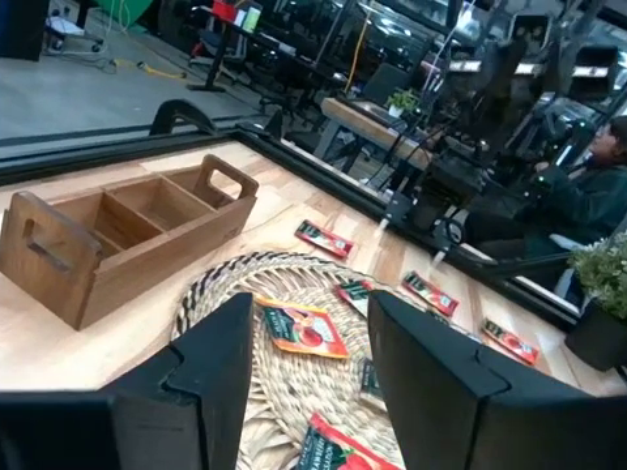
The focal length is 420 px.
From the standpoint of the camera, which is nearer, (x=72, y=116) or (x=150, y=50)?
(x=72, y=116)

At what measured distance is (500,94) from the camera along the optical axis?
551mm

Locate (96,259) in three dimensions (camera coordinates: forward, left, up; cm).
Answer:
(24.5, 13.2, -1.5)

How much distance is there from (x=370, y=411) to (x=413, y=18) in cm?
438.6

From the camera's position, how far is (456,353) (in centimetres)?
7.3

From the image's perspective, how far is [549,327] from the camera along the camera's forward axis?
2.356 feet

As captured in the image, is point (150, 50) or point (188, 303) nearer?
point (188, 303)

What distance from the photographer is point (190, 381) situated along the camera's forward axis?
0.061 metres

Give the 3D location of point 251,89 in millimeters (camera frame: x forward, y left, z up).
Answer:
(4953, 739, 1714)

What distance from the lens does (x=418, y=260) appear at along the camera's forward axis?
0.688 m

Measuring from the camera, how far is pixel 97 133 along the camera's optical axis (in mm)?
2614

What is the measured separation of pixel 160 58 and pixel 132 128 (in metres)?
2.482

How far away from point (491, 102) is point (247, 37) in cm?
411.9

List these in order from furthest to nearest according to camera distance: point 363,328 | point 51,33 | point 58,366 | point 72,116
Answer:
point 51,33, point 72,116, point 363,328, point 58,366

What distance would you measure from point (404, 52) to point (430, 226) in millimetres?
3819

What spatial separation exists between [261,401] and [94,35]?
15.741ft

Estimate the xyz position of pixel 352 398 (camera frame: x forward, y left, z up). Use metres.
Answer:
(0.330, -0.029, -0.127)

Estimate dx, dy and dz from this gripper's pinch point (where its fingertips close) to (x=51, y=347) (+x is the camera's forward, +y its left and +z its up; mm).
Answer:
(133, 160, -49)

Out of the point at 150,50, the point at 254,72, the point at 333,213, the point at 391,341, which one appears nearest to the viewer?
the point at 391,341

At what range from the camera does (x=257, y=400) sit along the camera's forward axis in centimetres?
28.7

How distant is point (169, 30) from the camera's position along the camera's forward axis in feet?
16.355

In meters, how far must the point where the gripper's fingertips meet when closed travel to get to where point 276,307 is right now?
0.271

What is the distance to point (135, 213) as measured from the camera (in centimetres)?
33.0

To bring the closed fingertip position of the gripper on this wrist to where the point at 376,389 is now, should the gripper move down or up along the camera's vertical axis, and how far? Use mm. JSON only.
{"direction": "down", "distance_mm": 104}

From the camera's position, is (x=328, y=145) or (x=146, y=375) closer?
(x=146, y=375)

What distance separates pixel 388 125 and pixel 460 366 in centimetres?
215.9

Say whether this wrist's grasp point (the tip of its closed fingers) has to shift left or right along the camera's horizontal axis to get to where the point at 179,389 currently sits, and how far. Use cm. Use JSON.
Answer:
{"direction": "left", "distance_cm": 1.9}
